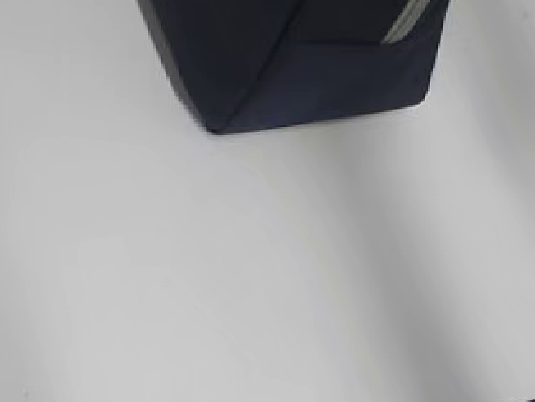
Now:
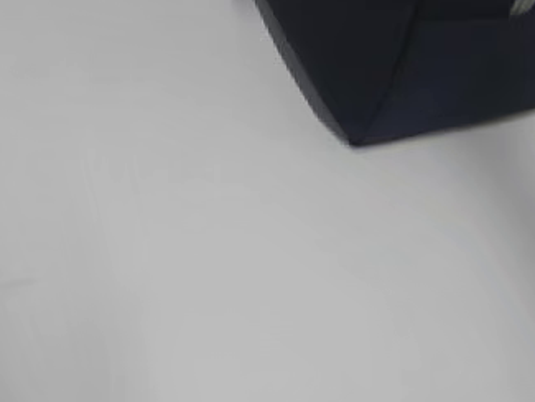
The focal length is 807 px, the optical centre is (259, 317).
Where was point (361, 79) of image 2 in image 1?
[226, 76]
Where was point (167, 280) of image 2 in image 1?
[6, 279]
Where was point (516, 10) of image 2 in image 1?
[387, 40]
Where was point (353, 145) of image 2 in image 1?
[212, 133]
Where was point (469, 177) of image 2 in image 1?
[324, 179]
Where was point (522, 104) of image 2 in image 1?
[383, 106]
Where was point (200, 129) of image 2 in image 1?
[49, 97]
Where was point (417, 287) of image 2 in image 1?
[262, 299]
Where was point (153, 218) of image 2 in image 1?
out of view
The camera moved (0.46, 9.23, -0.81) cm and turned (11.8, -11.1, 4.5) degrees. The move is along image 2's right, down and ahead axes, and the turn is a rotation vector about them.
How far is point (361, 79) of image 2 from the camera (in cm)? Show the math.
In image 1: (226, 76)
Lens distortion: small
Without the rotation = (226, 76) rotated by (-11.8, 11.1, -4.5) degrees = (370, 245)
Disparity in y = 245 - 79 = 166 px
Pixels from centre = 245 - 317 = -72 px
Depth = (focal length * move down - pixels from centre * move ahead) / disparity = (807 * 9.23 - (-72) * (-0.81)) / 166 = (7448.61 - 58.32) / 166 = 7390.29 / 166 = 44.5 cm
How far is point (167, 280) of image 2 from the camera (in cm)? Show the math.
In image 1: (6, 279)
Lens distortion: small
Without the rotation = (6, 279) rotated by (-11.8, 11.1, -4.5) degrees = (172, 458)
Disparity in y = 458 - 280 = 178 px
Pixels from centre = 458 - 317 = 141 px
Depth = (focal length * move down - pixels from centre * move ahead) / disparity = (807 * 9.23 - 141 * (-0.81)) / 178 = (7448.61 - (-114.21)) / 178 = 7562.82 / 178 = 42.5 cm
